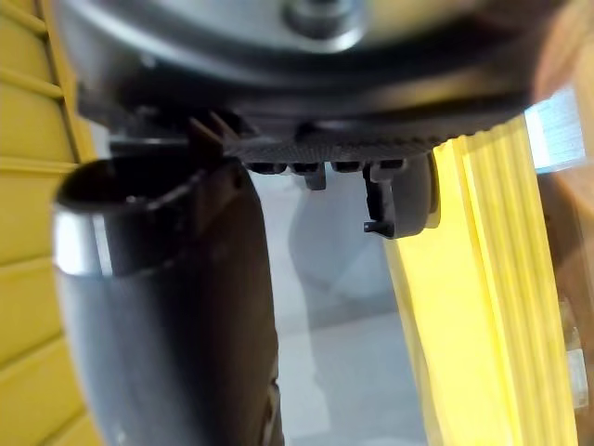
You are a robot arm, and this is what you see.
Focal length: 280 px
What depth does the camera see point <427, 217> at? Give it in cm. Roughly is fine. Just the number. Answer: 22
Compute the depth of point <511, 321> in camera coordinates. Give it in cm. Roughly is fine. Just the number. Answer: 18
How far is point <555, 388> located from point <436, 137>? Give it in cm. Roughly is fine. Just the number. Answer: 22
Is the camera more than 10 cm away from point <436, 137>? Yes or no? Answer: no
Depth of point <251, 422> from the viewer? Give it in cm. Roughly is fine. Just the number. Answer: 6
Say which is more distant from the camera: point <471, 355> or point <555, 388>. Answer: point <471, 355>
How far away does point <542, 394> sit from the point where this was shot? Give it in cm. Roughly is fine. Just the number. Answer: 19
